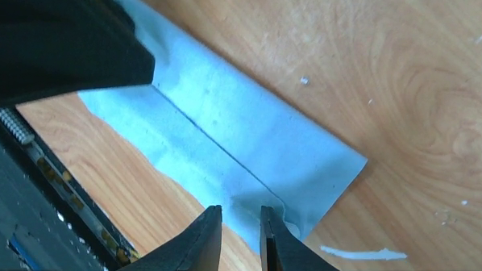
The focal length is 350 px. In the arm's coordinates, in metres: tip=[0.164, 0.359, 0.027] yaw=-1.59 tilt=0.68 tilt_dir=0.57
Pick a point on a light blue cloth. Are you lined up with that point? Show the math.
Light blue cloth: pixel (220, 135)
Spot straight below the gripper: (247, 208)
Error right in the image ≈ -0.013 m
Error up in the image ≈ 0.033 m
Image right, in the arm's axes = (cos(yaw), sin(yaw)) = (cos(-1.59), sin(-1.59)) = (-0.019, -1.000)
Image up, in the arm's axes = (-sin(yaw), cos(yaw)) = (1.000, -0.019)
Move = error right · image right + error up · image up = -0.013 · (-0.019, -1.000) + 0.033 · (1.000, -0.019) = (0.033, 0.012) m
Goal = tip + move = (0.164, 0.359) + (0.033, 0.012) = (0.197, 0.371) m
Distance to move = √(0.033² + 0.012²) = 0.035 m
Lined up (within 0.02 m)? 0.035 ≥ 0.02, so no
